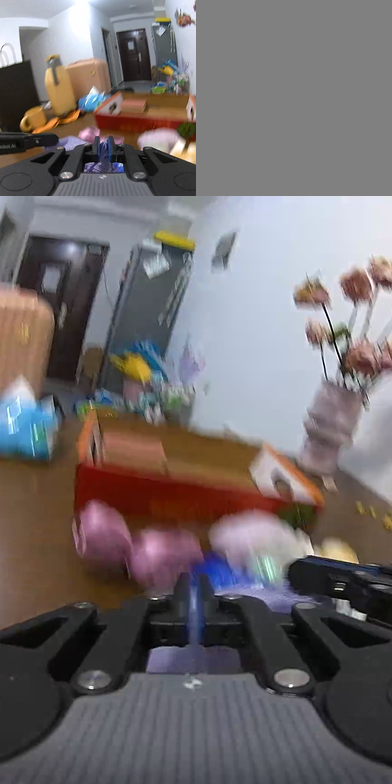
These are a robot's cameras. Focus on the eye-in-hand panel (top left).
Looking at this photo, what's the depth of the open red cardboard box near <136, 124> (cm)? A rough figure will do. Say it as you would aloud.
thirty-three centimetres
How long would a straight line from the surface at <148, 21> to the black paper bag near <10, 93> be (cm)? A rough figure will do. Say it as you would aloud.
four hundred ninety-one centimetres
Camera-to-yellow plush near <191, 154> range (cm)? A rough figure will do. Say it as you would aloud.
sixteen centimetres
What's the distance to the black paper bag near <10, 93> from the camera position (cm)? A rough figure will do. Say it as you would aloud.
forty-seven centimetres
